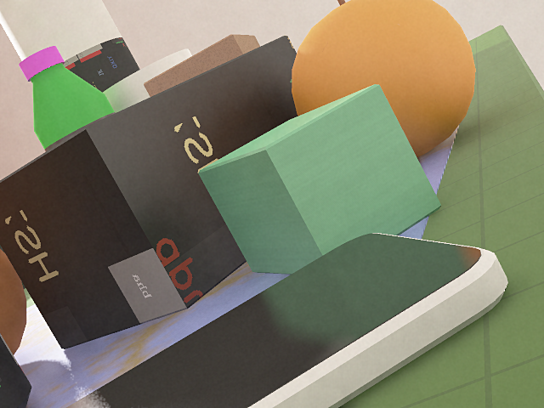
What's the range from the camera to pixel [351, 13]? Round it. About 31 cm.
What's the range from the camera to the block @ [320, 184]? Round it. About 22 cm.
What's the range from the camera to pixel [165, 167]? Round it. About 29 cm.
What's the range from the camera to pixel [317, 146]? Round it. About 22 cm.
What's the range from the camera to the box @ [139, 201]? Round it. About 28 cm.
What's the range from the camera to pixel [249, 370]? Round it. About 15 cm.
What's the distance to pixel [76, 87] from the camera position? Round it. Somewhere near 59 cm.
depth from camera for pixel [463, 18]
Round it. Its depth is about 365 cm.
